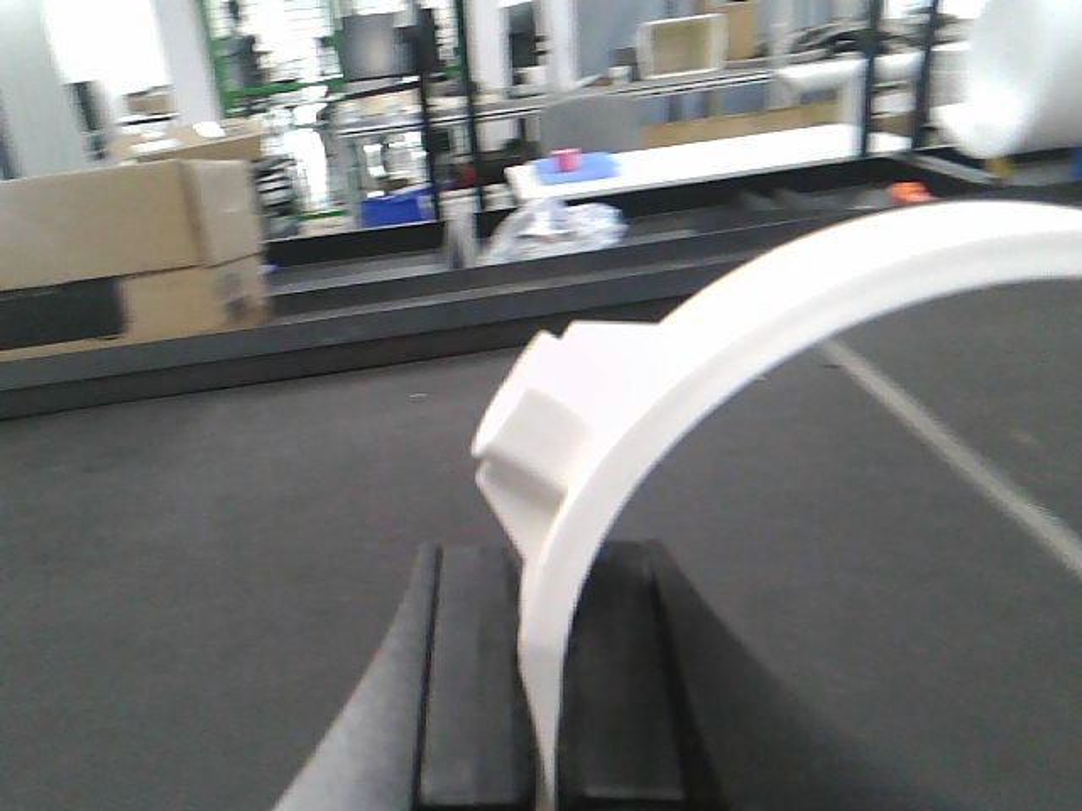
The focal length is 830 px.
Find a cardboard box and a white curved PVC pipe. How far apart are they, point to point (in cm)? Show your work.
Cardboard box: at (122, 220), depth ≈ 99.3 cm
White curved PVC pipe: at (595, 401), depth ≈ 9.9 cm
Difference across the image ≈ 53.4 cm
Depth difference = 99.3 - 9.9 = 89.4 cm
Distance = sqrt(difference across the image^2 + depth difference^2) = sqrt(53.4^2 + 89.4^2) = 104.1 cm
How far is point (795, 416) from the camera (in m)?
0.849
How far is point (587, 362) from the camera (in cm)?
10.5
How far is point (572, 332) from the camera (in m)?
0.113
